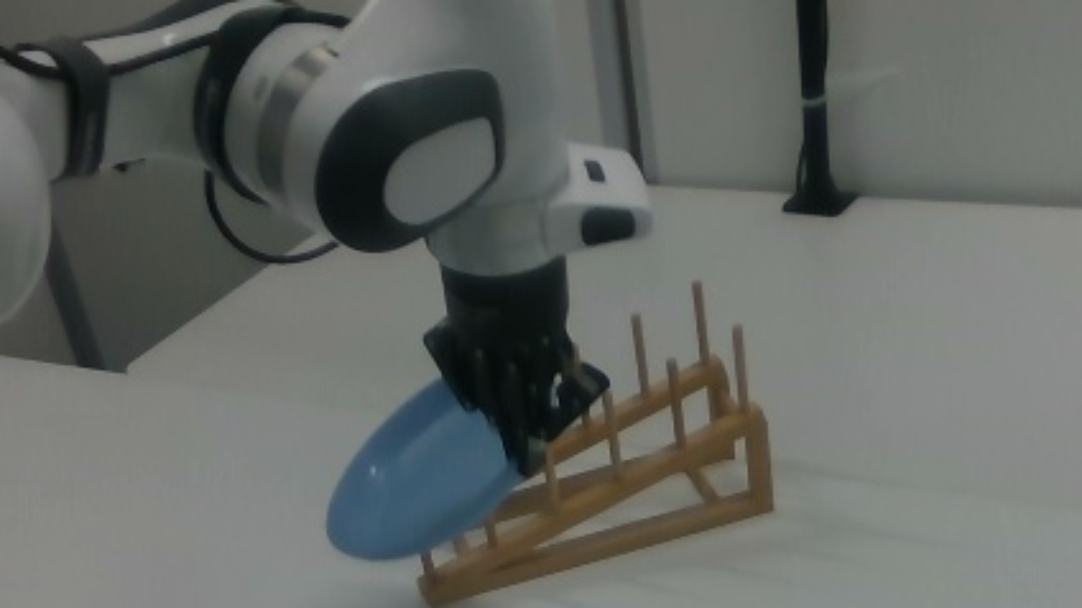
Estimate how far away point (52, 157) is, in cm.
73.5
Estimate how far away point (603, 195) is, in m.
0.863
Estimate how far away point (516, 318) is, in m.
0.896
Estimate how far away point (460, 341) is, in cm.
96.4
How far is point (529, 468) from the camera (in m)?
1.014
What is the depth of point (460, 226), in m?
0.847
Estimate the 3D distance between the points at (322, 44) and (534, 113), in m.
0.115
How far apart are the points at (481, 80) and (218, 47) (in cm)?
13.4
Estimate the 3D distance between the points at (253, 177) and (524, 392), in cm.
23.5
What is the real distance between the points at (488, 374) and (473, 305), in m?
0.073
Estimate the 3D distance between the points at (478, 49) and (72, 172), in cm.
20.7
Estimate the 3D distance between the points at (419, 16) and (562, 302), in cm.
21.4
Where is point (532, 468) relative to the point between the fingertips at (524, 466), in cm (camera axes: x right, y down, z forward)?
0.6, 0.2, -1.4
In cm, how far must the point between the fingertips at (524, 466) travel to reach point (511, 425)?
3.7
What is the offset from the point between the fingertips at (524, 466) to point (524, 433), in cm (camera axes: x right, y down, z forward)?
0.2, -1.9, -4.3
